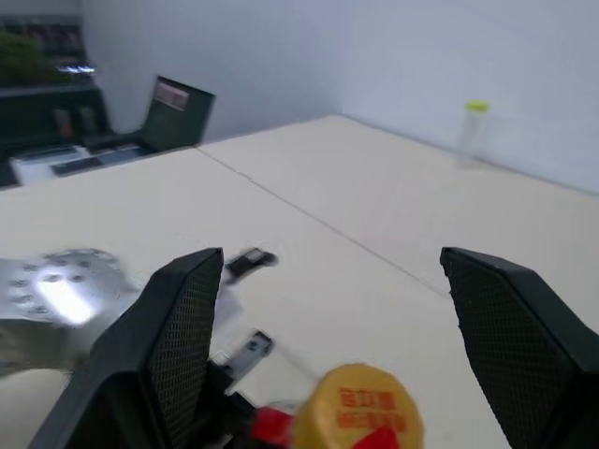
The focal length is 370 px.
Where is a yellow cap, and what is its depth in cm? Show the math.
Location: (358, 399)
Endpoints: (302, 406), (416, 406)
Apparent size = 416 - 302 = 114 px
True size: about 3.3 cm
Distance = focal length * true size / apparent size = 370 * 3.3 / 114 = 10.7 cm
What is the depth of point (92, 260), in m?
0.212
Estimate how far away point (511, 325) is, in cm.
7.2
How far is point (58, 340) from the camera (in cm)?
18.2
